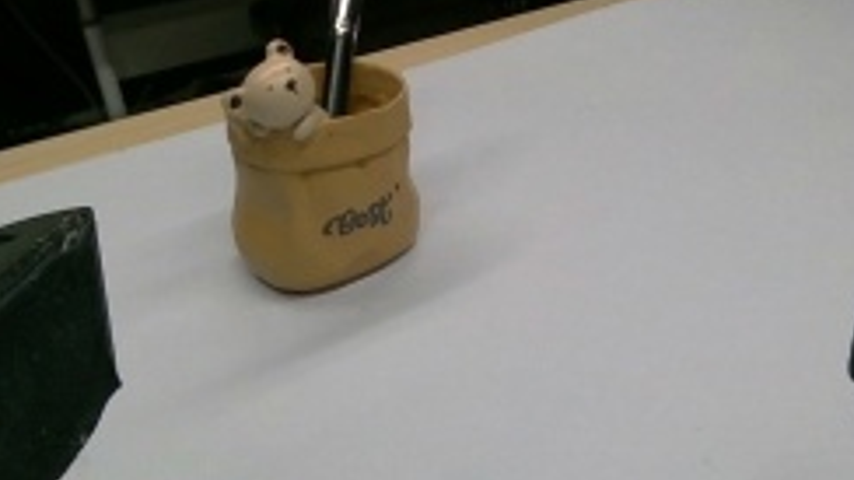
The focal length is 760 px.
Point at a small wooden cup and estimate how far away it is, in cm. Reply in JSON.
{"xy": [323, 187], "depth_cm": 30.1}
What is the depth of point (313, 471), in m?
0.242
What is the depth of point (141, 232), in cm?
37.0
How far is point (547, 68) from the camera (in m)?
0.533
